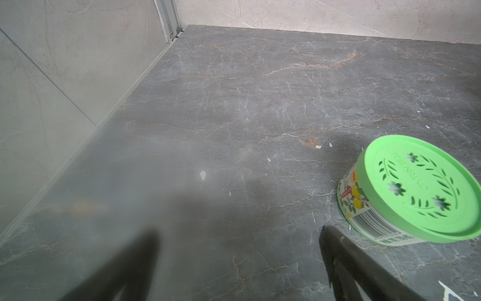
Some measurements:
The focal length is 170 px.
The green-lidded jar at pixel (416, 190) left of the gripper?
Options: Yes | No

No

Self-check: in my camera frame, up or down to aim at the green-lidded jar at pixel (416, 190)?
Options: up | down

up

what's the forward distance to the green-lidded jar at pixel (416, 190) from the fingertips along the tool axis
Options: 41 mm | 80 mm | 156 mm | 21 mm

21 mm

